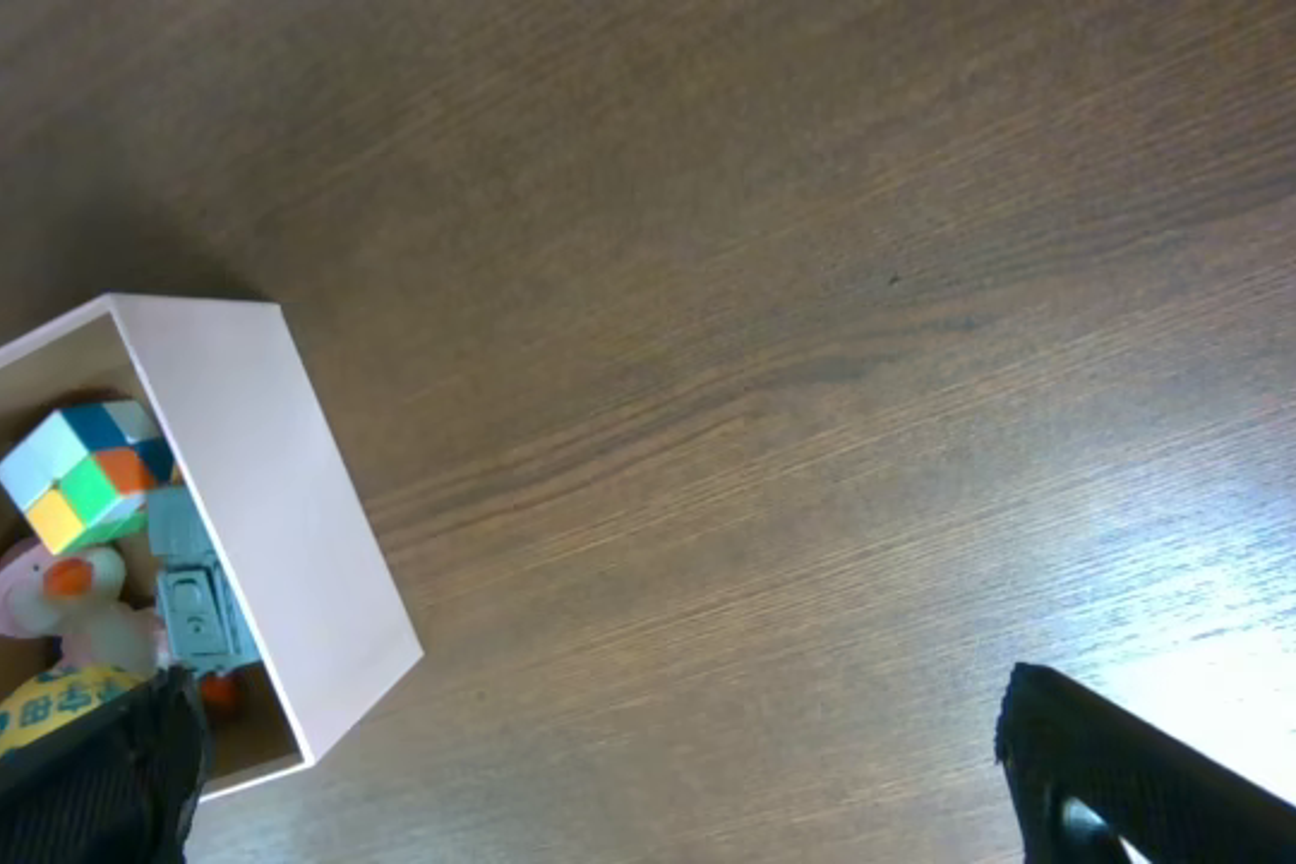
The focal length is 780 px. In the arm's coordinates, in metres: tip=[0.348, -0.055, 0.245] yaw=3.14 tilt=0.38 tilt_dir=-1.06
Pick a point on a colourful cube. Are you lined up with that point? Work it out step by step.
Colourful cube: pixel (80, 471)
Spot straight below the gripper: (696, 453)
Error right in the image ≈ -0.271 m
Error up in the image ≈ -0.010 m
Image right, in the arm's axes = (cos(yaw), sin(yaw)) = (cos(3.14), sin(3.14)) = (-1.000, 0.002)
Image up, in the arm's axes = (-sin(yaw), cos(yaw)) = (-0.002, -1.000)
Move = error right × image right + error up × image up = -0.271 × (-1.000, 0.002) + (-0.010) × (-0.002, -1.000) = (0.271, 0.009) m
Goal = tip + move = (0.348, -0.055) + (0.271, 0.009) = (0.619, -0.046) m
Length of the move = √(0.271² + 0.009²) = 0.271 m
Lined up (within 0.02 m)? 0.271 ≥ 0.02, so no
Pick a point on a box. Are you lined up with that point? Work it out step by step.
Box: pixel (193, 356)
Spot straight below the gripper: (696, 453)
Error right in the image ≈ -0.189 m
Error up in the image ≈ 0.042 m
Image right, in the arm's axes = (cos(yaw), sin(yaw)) = (cos(3.14), sin(3.14)) = (-1.000, 0.002)
Image up, in the arm's axes = (-sin(yaw), cos(yaw)) = (-0.002, -1.000)
Move = error right × image right + error up × image up = -0.189 × (-1.000, 0.002) + 0.042 × (-0.002, -1.000) = (0.189, -0.042) m
Goal = tip + move = (0.348, -0.055) + (0.189, -0.042) = (0.537, -0.097) m
Length of the move = √(0.189² + (-0.042)²) = 0.194 m
Lined up (within 0.02 m)? 0.194 ≥ 0.02, so no
